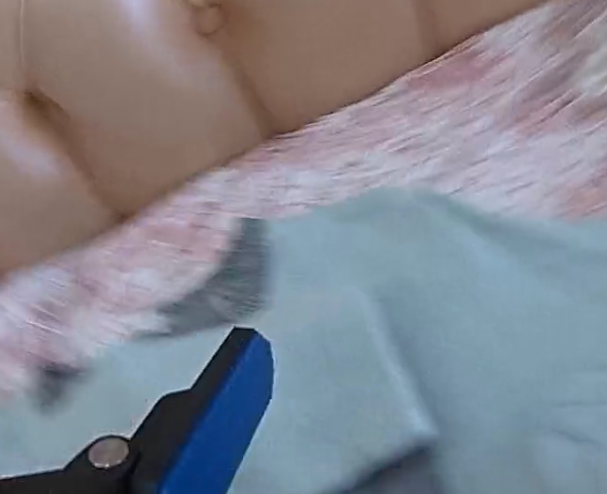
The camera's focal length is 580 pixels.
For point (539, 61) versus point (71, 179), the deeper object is point (71, 179).
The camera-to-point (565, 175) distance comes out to 10 inches.
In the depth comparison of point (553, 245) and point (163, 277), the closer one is point (553, 245).
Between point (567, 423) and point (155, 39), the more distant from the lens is point (155, 39).
